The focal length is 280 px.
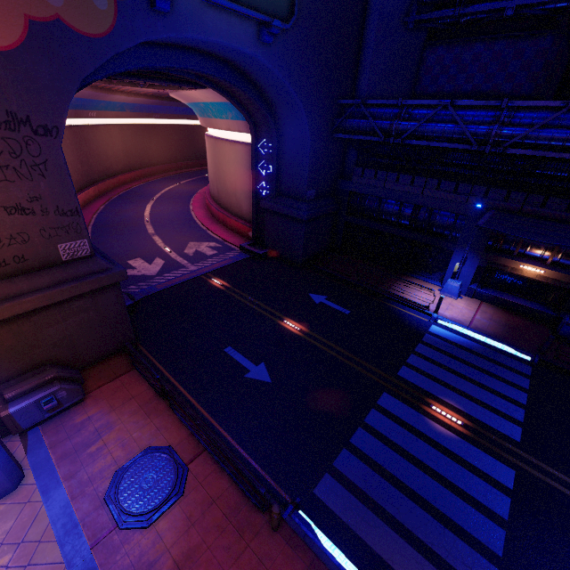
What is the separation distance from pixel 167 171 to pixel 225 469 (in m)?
54.0

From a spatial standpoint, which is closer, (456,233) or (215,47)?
(215,47)

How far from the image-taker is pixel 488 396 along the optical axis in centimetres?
1189

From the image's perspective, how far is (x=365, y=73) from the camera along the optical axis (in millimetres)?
18594

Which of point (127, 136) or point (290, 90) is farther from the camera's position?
point (127, 136)

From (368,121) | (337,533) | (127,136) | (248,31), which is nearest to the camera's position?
(337,533)

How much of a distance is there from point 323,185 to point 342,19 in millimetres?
9087

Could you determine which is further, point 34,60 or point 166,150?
point 166,150

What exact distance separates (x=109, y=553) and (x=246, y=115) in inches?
858

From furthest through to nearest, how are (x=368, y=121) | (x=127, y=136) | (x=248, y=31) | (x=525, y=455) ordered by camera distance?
(x=127, y=136), (x=368, y=121), (x=248, y=31), (x=525, y=455)

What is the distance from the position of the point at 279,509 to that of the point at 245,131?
22.6m

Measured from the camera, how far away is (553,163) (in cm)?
1474

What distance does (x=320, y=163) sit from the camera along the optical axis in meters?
19.4

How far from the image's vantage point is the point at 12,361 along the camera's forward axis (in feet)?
32.3

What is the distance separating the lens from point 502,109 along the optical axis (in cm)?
1419

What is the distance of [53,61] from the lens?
8.28m

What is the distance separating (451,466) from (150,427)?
400 inches

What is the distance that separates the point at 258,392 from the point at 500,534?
8.29 metres

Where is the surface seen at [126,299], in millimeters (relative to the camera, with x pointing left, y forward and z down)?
(8881, 15922, 821)

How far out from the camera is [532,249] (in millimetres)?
15734

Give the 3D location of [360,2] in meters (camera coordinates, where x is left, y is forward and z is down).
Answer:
(-4.41, 16.70, -16.57)

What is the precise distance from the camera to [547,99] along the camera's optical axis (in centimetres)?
1716

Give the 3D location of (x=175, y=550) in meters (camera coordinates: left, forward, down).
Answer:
(2.74, 7.09, 6.61)
